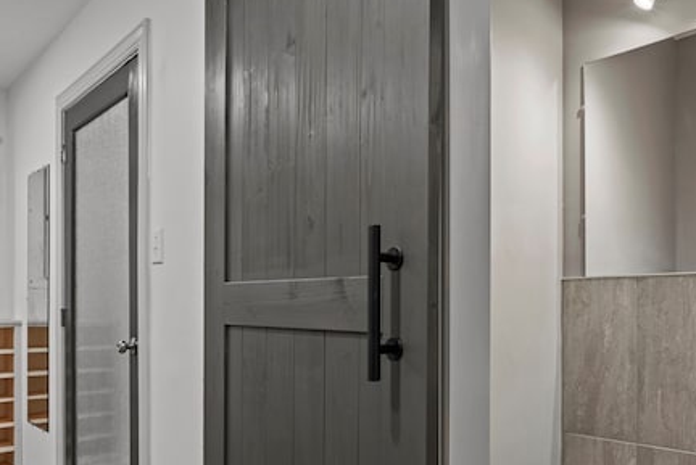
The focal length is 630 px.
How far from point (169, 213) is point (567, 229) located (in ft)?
4.93

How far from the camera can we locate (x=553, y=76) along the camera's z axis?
2.50 metres

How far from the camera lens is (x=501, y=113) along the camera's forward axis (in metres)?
2.29

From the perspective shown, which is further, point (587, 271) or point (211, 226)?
point (587, 271)

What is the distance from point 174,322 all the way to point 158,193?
486mm

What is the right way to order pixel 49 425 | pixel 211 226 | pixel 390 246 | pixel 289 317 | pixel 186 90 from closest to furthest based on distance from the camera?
pixel 390 246
pixel 289 317
pixel 211 226
pixel 186 90
pixel 49 425

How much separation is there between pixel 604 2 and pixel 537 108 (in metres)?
0.48

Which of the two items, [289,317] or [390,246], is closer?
[390,246]

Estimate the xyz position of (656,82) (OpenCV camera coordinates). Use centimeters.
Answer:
(111, -54, 232)

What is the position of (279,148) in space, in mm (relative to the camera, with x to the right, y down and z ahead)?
(-164, -199, 1531)

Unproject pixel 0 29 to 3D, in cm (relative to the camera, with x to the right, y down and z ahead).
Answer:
(-176, -102, 327)

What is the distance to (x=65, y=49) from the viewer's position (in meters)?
3.24

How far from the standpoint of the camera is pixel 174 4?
2.26 metres

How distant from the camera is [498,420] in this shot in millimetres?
2206

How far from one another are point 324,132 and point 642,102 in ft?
4.96

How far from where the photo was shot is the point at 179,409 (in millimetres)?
2130

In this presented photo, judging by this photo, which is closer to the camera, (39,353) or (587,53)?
(587,53)

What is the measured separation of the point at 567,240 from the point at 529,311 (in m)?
0.35

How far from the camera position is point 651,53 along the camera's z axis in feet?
7.64

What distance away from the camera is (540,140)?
95.2 inches

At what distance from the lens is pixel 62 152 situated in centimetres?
319

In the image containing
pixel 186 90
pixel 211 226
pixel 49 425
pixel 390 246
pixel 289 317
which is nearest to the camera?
pixel 390 246

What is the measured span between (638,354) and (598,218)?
52 centimetres
